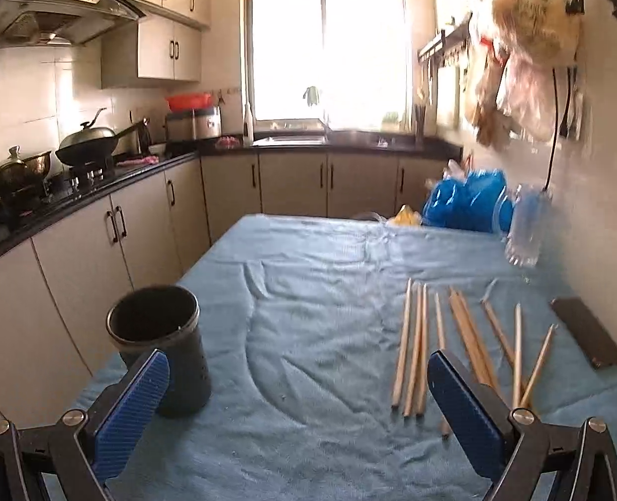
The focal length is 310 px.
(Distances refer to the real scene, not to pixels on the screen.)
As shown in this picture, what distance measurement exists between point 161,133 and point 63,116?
2.959 feet

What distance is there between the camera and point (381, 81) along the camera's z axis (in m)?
1.853

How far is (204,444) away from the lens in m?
0.210

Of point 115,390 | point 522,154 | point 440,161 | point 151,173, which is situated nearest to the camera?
point 115,390

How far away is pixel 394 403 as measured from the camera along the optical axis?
25.4cm

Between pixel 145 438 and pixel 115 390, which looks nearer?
pixel 115 390

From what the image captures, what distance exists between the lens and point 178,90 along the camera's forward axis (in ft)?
6.413

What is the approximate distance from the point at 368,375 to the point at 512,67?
2.765 ft

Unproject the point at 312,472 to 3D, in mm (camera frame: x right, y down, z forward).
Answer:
(5, 173, 193)

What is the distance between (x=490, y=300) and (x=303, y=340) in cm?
29.8

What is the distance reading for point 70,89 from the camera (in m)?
1.067

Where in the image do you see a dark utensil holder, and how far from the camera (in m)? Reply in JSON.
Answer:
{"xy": [188, 365], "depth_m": 0.222}

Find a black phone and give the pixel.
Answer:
(587, 333)

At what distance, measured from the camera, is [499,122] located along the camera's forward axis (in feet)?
2.899

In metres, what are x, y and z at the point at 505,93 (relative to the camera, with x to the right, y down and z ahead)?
(0.538, -0.433, 0.623)

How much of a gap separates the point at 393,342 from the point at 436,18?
2.143 meters

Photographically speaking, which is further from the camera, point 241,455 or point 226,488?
point 241,455

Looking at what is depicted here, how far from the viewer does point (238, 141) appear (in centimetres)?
180.8

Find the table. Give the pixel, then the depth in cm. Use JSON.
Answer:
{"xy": [302, 307], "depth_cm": 40.0}

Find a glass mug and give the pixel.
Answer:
(525, 233)

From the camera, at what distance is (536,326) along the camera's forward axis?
34.5 centimetres
